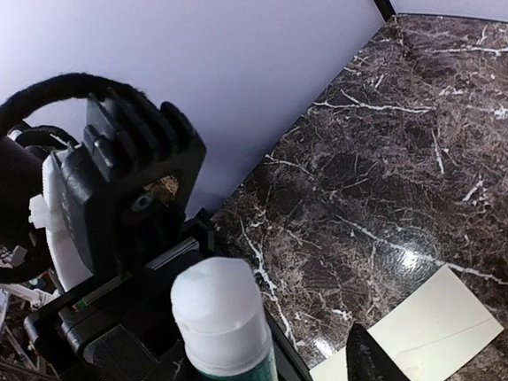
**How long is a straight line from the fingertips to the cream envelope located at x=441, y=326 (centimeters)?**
approx 28.3 centimeters

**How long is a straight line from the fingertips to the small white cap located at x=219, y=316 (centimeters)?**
approx 4.4 centimeters

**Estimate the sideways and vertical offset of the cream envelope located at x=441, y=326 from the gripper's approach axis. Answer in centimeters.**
right by 18.5 centimeters; down by 17.5 centimeters

